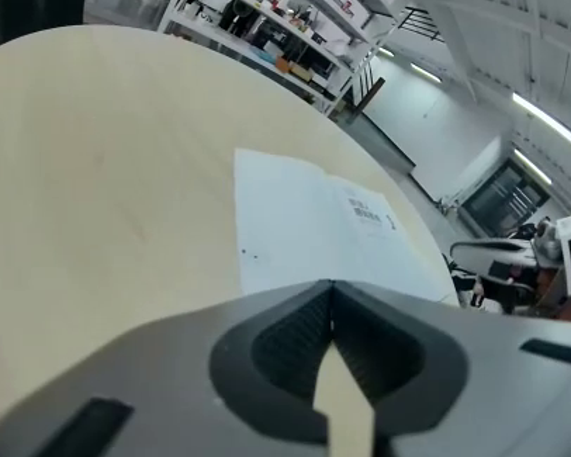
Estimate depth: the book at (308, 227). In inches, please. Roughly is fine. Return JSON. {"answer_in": 11}
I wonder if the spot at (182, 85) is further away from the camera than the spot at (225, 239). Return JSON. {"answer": true}
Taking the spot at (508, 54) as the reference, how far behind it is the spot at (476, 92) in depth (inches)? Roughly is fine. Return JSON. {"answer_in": 58}
